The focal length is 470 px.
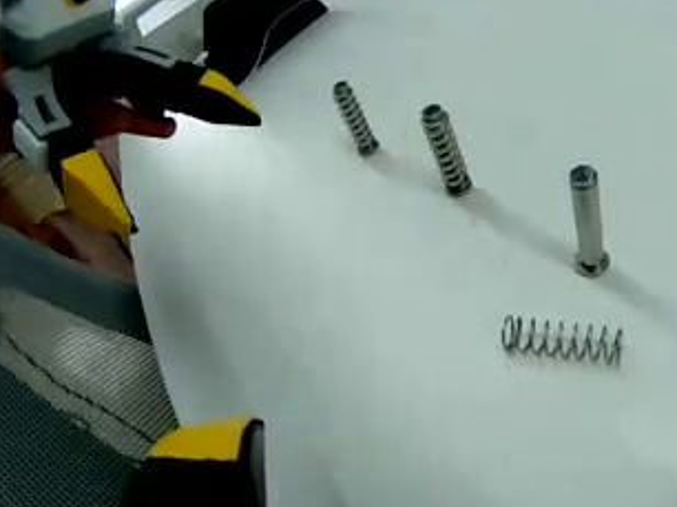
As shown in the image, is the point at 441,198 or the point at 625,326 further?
the point at 441,198

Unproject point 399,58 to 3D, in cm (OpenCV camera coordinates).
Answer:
(5.4, -19.4, 43.6)

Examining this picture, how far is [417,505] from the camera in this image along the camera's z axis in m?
0.168

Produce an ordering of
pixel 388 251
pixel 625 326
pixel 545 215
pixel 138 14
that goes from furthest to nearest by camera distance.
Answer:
pixel 138 14 → pixel 388 251 → pixel 545 215 → pixel 625 326

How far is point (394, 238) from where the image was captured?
10.63 inches

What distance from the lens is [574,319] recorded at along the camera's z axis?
0.184 m

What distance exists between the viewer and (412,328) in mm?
224

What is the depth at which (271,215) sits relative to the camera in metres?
0.344

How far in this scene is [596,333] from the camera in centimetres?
17.6

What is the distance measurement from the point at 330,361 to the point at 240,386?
0.058 meters

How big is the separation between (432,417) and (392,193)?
0.154m

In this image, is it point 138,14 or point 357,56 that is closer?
point 357,56

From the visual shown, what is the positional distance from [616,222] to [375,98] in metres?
0.255

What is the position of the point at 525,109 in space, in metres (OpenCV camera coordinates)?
(0.128, -0.101, 0.296)

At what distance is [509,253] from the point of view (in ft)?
0.738

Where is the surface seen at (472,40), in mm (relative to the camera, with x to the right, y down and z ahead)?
(121, -206, 404)

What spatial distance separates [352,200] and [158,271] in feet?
0.591

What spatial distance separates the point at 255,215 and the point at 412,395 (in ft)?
0.660

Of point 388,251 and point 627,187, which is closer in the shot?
point 627,187

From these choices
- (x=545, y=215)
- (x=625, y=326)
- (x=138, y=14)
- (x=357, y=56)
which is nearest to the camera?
(x=625, y=326)

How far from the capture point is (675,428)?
0.436ft

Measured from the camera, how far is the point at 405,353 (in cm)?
21.7

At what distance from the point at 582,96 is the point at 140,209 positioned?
0.437 metres
